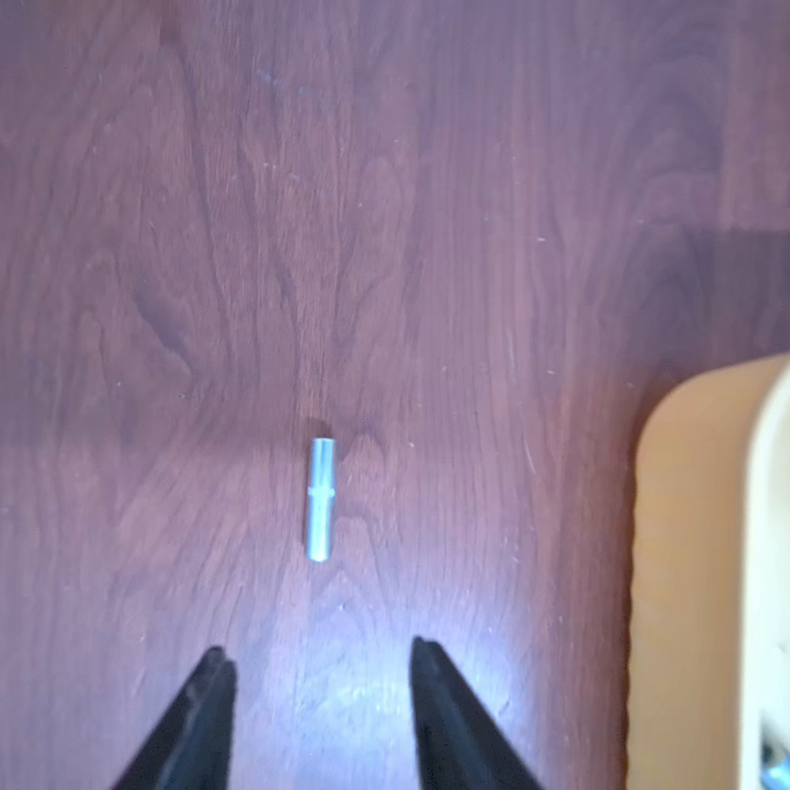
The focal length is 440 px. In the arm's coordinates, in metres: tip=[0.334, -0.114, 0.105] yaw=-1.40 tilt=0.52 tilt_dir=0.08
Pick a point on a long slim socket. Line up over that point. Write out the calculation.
Long slim socket: pixel (320, 492)
Where the gripper would land: (319, 540)
Offset right in the image ≈ 0.001 m
Offset up in the image ≈ 0.018 m
Image right, in the arm's axes = (cos(yaw), sin(yaw)) = (cos(-1.40), sin(-1.40)) = (0.170, -0.985)
Image up, in the arm's axes = (-sin(yaw), cos(yaw)) = (0.985, 0.170)
Move = offset right × image right + offset up × image up = 0.001 × (0.170, -0.985) + 0.018 × (0.985, 0.170) = (0.018, 0.002) m
Target = tip + move = (0.334, -0.114) + (0.018, 0.002) = (0.352, -0.112) m
Distance to move = √(0.018² + 0.002²) = 0.018 m
Lined up to begin with (within 0.02 m)? 0.018 < 0.02, so yes
